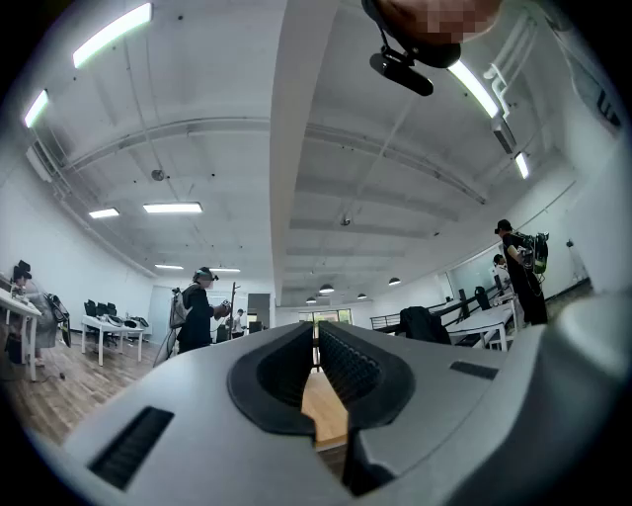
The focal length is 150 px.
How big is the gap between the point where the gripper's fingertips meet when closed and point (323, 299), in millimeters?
6952

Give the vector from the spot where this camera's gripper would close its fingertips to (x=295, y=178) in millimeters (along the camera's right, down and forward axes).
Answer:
(-159, -615, 966)

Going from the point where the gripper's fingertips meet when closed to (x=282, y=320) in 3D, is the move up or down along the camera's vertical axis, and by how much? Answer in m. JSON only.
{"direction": "down", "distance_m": 2.977}

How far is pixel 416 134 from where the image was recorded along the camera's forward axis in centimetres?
167.1

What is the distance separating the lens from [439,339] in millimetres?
1066

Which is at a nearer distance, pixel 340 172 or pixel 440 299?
pixel 340 172

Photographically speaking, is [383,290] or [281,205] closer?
[281,205]

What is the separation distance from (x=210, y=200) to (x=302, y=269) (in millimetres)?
4178

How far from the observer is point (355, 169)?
2460mm

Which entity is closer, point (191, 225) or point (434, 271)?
point (191, 225)

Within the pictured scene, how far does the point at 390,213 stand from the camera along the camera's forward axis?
12.235ft

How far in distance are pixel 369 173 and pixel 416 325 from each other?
246.1 centimetres

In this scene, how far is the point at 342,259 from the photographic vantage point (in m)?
5.823

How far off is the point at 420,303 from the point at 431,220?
3651 mm

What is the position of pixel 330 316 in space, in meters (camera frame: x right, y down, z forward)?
(0.679, 2.988, 6.438)

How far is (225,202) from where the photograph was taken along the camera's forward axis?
9.274ft

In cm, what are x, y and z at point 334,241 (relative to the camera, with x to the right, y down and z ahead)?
(60.4, -30.8, 473.2)

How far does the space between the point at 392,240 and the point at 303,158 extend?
4278 mm

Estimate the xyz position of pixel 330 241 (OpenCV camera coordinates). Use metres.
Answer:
(0.474, -0.306, 4.706)

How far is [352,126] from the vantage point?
1.614m

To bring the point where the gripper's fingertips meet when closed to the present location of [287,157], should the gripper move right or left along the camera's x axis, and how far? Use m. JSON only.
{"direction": "left", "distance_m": 0.193}

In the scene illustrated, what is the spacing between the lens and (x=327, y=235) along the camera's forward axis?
4391 millimetres

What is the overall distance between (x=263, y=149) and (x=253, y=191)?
3.007ft

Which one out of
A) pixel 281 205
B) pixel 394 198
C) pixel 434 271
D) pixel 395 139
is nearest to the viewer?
pixel 281 205

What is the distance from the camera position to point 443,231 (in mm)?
4717

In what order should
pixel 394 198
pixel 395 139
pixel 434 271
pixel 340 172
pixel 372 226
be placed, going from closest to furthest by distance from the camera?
pixel 395 139, pixel 340 172, pixel 394 198, pixel 372 226, pixel 434 271

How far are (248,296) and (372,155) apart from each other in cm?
570.2
